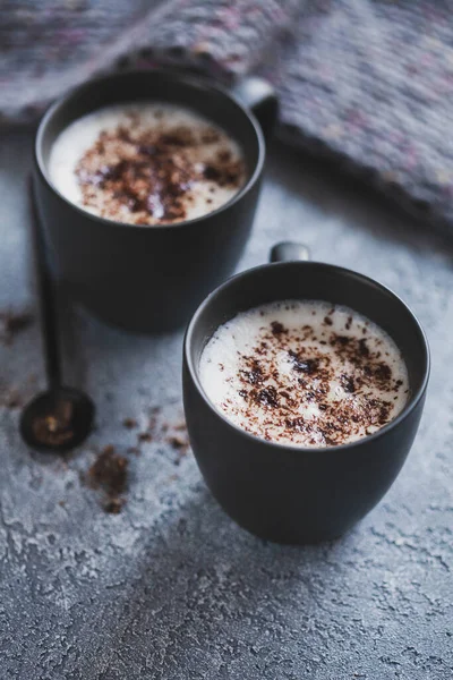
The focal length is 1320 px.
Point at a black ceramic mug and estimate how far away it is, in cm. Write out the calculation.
Position in the image: (298, 470)
Edges: (291, 541), (302, 251)
Size in pixels = √((302 − 291)² + (541 − 251)²) = 290 px
Actual size ≈ 10.0 cm
Depth = focal length × actual size / size in pixels = 1320 × 10.0 / 290 = 45.5 cm
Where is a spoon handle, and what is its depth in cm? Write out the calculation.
Position in the image: (44, 298)
Edges: (31, 178), (56, 387)
Size in pixels = √((56 − 31)² + (387 − 178)²) = 210 px
Actual size ≈ 8.7 cm
Depth = focal length × actual size / size in pixels = 1320 × 8.7 / 210 = 54.7 cm
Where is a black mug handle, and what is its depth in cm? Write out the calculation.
Position in the image: (258, 102)
Edges: (245, 78), (273, 130)
Size in pixels = √((273 − 245)² + (130 − 78)²) = 59 px
Actual size ≈ 2.6 cm
Depth = focal length × actual size / size in pixels = 1320 × 2.6 / 59 = 58.2 cm
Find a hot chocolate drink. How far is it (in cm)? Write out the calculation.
Position in the image: (304, 373)
Edges: (199, 364), (408, 384)
Size in pixels = √((408 − 199)² + (384 − 364)²) = 210 px
Actual size ≈ 7.4 cm
Depth = focal length × actual size / size in pixels = 1320 × 7.4 / 210 = 46.5 cm
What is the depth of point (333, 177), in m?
0.633
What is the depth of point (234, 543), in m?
0.499
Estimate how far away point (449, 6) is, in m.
0.684
